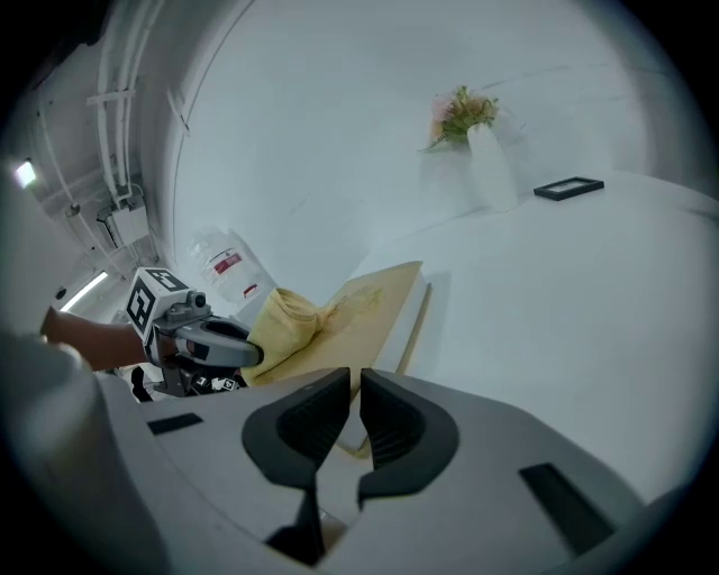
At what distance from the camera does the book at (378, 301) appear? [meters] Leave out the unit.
0.203
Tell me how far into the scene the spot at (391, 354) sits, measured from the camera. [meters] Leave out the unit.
0.154
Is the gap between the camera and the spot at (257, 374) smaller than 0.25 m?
yes
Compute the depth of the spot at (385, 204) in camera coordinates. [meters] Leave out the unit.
0.525
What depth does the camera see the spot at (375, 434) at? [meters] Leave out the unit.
0.078
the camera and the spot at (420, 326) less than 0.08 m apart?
no
